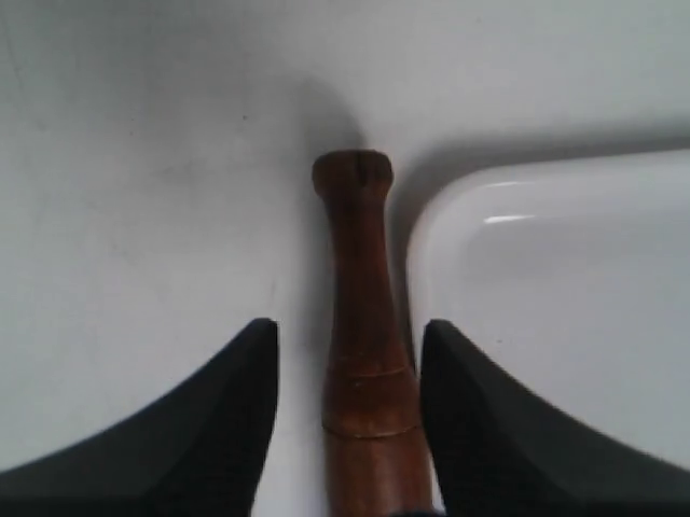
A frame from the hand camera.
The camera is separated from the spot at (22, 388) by 7.0 inches.
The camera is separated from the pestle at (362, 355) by 6.0 inches.
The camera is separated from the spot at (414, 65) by 7.3 inches.
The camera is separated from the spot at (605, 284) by 7.6 inches.
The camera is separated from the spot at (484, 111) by 7.4 inches.
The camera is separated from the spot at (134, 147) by 7.0 inches.
